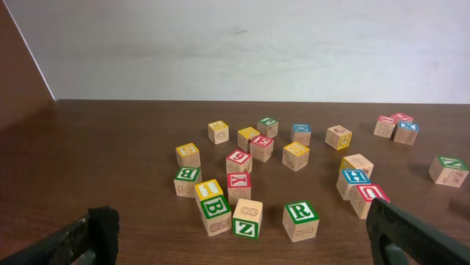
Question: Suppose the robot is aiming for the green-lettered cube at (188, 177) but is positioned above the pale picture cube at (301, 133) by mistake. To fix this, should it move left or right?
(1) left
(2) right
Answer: 1

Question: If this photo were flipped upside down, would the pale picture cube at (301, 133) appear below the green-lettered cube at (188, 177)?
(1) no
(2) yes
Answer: 2

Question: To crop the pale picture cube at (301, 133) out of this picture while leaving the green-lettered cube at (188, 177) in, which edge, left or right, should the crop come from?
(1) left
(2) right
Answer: 2

